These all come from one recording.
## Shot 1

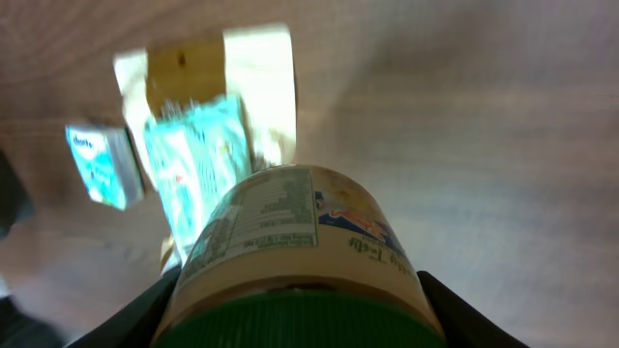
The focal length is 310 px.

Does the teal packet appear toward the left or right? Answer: left
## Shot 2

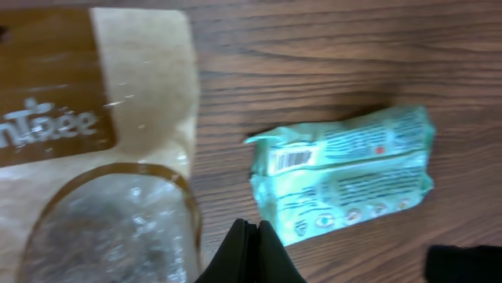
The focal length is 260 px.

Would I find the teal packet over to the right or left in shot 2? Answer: right
